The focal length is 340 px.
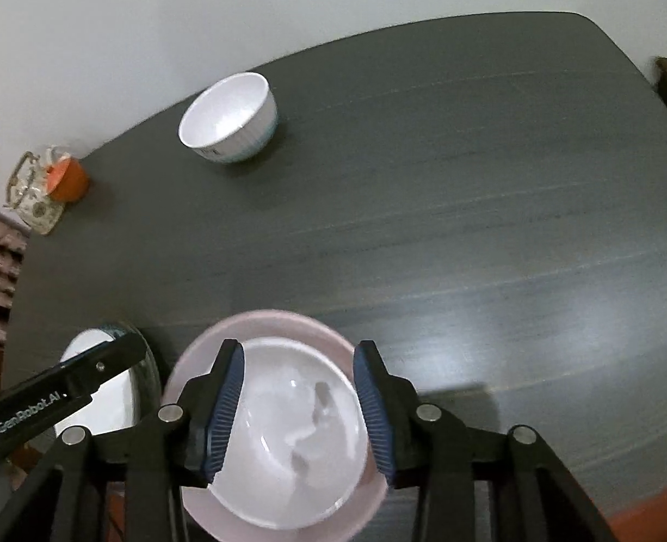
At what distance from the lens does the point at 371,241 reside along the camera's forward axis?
0.286 m

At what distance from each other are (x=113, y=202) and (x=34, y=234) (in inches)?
13.30

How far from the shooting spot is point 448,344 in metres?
0.241

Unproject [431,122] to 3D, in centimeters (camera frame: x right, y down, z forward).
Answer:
(10.2, -14.7, 30.7)

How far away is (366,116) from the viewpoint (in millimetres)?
334

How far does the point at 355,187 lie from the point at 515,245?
0.154 m

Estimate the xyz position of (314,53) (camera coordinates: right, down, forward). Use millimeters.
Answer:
(-19, -307, 405)

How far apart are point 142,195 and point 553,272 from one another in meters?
0.493

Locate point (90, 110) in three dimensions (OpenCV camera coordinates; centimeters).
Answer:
(-43.8, -29.4, 44.4)

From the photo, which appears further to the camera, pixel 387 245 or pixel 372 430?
pixel 387 245

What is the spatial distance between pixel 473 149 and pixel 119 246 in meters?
0.446

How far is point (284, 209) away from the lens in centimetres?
32.5

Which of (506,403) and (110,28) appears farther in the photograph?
(110,28)

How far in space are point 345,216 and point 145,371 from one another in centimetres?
23.6

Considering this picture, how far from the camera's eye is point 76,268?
418mm

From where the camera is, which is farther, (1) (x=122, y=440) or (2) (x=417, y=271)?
(2) (x=417, y=271)

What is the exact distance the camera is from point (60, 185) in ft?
1.388

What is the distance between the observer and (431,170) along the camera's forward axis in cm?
29.1

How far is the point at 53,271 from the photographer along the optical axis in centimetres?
44.4

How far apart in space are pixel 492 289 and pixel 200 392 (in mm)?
226

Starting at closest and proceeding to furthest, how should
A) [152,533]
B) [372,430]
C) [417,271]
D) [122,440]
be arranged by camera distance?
[152,533] < [122,440] < [372,430] < [417,271]

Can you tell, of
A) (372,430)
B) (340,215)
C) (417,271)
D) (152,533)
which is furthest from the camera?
(340,215)

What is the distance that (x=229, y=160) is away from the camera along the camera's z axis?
13.31 inches
